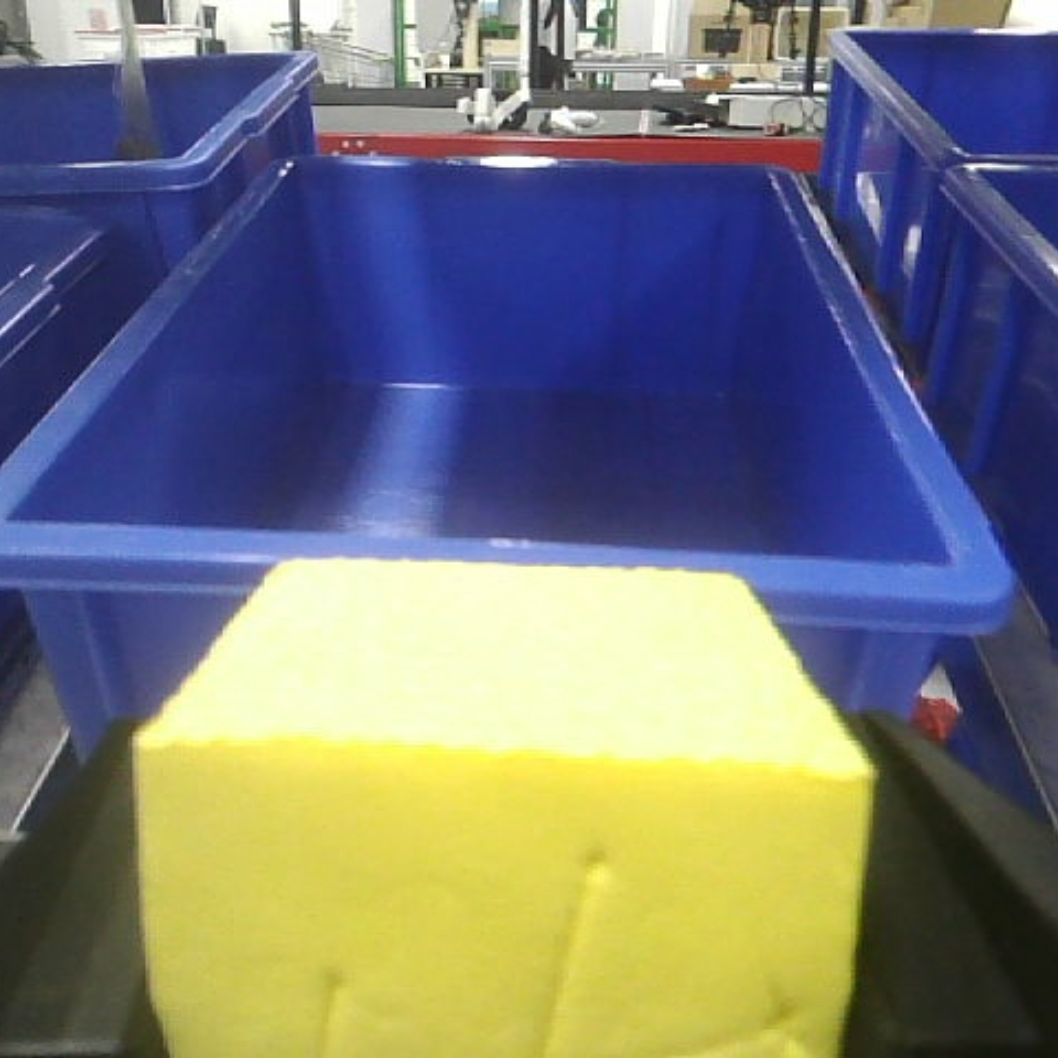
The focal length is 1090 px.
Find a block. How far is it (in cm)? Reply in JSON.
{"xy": [466, 810], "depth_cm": 7.4}
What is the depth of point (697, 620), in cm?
9.6
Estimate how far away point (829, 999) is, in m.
0.083
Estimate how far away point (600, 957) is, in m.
0.078
